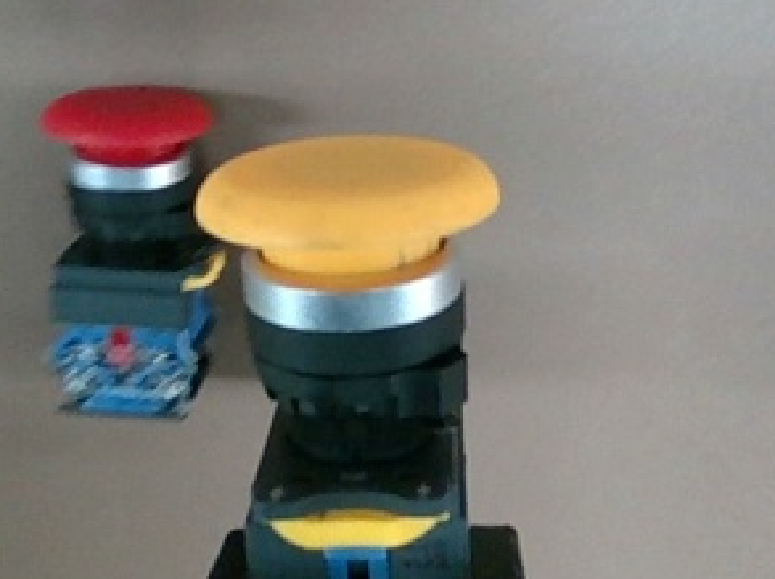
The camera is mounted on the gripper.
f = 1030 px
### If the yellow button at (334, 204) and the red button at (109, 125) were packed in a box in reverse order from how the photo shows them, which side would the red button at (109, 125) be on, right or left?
Right.

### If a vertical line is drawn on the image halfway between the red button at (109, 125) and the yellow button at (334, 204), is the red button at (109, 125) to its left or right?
Left.

